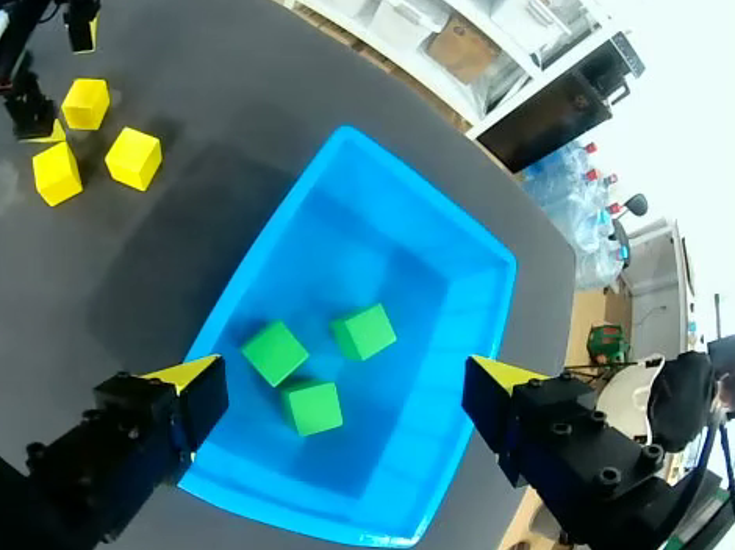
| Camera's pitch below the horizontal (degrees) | 60 |
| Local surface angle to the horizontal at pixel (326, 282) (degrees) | 1 |
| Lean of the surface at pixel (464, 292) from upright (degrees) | 7 |
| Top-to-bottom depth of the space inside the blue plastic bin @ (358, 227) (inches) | 2.7 |
